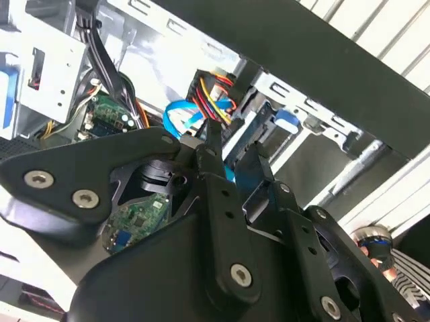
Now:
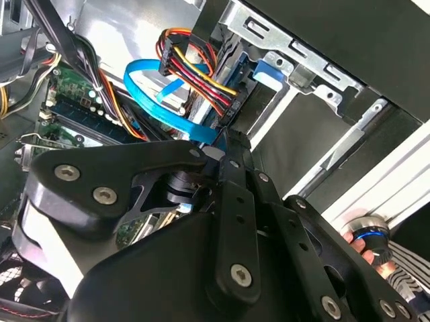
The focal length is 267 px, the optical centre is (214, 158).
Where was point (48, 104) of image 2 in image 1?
[86, 127]
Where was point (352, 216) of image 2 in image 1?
[357, 226]
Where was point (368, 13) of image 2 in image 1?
[365, 81]
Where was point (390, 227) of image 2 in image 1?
[393, 236]
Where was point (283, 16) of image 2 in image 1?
[300, 83]
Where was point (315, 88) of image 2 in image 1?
[324, 128]
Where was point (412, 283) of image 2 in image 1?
[417, 292]
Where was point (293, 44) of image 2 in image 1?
[308, 101]
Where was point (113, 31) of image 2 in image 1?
[145, 64]
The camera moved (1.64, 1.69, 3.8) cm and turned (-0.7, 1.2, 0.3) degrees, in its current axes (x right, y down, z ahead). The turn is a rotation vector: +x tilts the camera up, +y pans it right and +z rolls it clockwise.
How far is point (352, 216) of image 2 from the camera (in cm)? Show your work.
Match in image 1: (357, 226)
Lens distortion: small
Without the rotation = (357, 226) rotated by (0.7, -1.2, -0.3) degrees = (350, 221)
Disparity in y = 221 − 216 = 5 px, too small to triangulate
Depth by eye ≈ 42.2 cm
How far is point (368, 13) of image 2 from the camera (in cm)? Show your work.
Match in image 1: (365, 81)
Lens distortion: small
Without the rotation = (365, 81) rotated by (0.7, -1.2, -0.3) degrees = (358, 78)
Disparity in y = 78 − 13 = 65 px
Pixels from centre = 78 − 158 = -80 px
Depth = (focal length × move down − pixels from centre × move ahead) / disparity = (267 × 1.69 − (-80) × 3.8) / 65 = (451.23 − (-304)) / 65 = 755.23 / 65 = 11.6 cm
